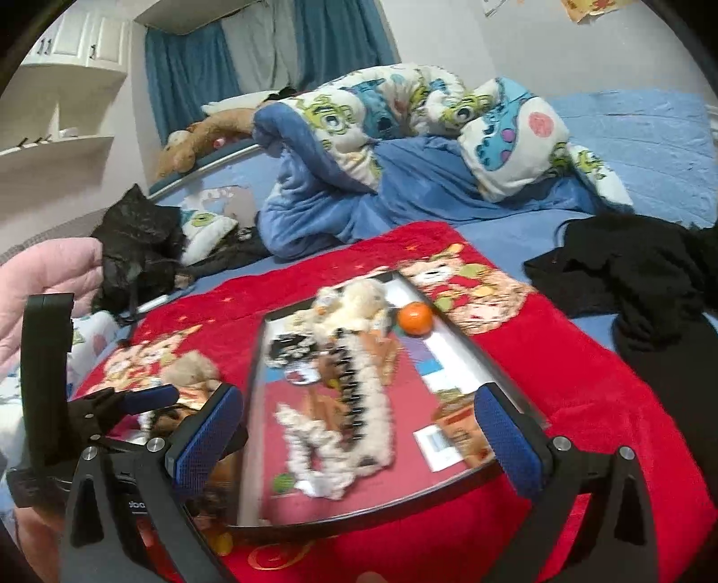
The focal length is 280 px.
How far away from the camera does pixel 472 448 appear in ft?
0.466

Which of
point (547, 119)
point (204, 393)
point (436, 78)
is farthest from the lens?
point (436, 78)

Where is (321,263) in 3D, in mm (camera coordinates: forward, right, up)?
(642, -85, 94)

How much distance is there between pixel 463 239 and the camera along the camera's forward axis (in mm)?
531

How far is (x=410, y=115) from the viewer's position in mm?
883

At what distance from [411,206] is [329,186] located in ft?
0.850

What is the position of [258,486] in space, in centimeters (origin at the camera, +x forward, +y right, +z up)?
(17.3, -7.8, -14.4)

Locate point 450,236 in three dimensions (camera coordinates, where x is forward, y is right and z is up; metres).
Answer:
(0.557, 0.200, 0.146)

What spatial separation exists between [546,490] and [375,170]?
857mm

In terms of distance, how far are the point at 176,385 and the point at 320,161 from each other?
672 mm

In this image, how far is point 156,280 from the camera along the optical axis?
33.23 inches

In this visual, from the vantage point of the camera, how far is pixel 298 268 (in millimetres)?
651

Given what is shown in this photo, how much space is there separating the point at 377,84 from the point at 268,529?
1125 millimetres

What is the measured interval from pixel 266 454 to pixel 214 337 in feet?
1.069

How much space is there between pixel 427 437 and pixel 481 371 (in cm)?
7.2

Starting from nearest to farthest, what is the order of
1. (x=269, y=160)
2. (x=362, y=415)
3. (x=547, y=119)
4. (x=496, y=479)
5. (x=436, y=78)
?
(x=496, y=479) < (x=362, y=415) < (x=547, y=119) < (x=436, y=78) < (x=269, y=160)

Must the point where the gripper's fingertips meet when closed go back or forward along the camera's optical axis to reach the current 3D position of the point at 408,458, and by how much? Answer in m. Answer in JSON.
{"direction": "forward", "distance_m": 0.044}

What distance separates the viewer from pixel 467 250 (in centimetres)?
47.6

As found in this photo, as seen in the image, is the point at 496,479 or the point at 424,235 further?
the point at 424,235

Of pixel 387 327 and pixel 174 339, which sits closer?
pixel 387 327

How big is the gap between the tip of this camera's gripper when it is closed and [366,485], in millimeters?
96

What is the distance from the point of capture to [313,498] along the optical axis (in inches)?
6.28

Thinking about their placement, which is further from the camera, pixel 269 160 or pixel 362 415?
pixel 269 160

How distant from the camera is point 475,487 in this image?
0.445 ft

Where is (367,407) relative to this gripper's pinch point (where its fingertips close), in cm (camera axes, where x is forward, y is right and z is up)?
(6.4, 0.6, -4.0)

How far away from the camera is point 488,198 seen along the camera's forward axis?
701mm

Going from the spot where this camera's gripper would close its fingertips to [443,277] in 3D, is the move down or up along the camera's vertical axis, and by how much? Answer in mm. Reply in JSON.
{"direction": "up", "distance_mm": 78}
